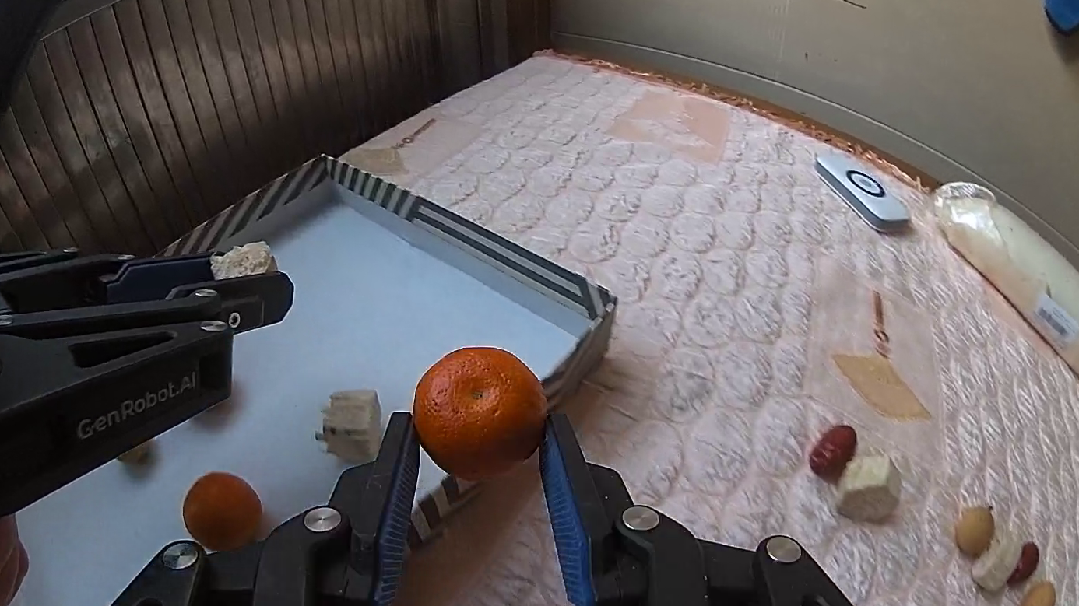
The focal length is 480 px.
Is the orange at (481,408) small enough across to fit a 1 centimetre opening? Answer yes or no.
No

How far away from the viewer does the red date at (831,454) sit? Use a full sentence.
The range from the camera to the red date at (831,454) is 15.8 centimetres.

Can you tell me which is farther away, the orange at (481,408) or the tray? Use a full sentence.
Checking the orange at (481,408) against the tray, the farther from the camera turns out to be the tray.

